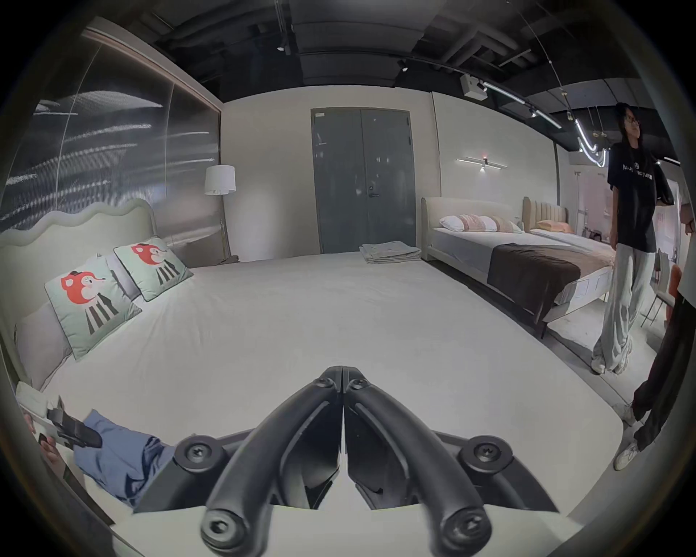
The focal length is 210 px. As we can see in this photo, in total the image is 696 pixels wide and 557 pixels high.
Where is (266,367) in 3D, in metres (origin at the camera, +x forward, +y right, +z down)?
(0.380, -0.168, 0.182)

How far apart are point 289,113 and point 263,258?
2.166m

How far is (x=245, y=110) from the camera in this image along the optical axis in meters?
2.101

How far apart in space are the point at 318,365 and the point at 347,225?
8.614 feet

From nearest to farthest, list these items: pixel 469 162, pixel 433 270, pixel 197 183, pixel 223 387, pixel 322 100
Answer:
pixel 223 387 < pixel 433 270 < pixel 197 183 < pixel 322 100 < pixel 469 162

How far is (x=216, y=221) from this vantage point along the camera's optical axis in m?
2.311

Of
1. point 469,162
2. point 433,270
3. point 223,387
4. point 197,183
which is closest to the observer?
point 223,387

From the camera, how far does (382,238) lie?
2952 mm

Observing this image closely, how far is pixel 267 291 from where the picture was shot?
77.8 cm

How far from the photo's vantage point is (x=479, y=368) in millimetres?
333

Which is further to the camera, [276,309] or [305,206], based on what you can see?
[305,206]

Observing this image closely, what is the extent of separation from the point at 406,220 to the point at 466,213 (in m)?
0.946

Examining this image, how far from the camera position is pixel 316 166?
2.527 metres

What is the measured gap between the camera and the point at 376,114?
232.8cm

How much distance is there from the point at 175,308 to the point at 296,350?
2.095 ft

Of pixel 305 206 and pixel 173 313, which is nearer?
pixel 173 313

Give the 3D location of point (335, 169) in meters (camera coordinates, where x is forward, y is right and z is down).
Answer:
(2.569, -0.168, -1.517)

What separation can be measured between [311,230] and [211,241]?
1.373m

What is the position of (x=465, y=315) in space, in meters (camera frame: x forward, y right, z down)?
(0.528, 0.341, 0.103)

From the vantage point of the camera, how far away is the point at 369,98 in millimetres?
2225

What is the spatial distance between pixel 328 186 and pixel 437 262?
1.859 meters

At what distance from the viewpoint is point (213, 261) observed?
7.286ft

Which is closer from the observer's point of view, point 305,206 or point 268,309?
point 268,309
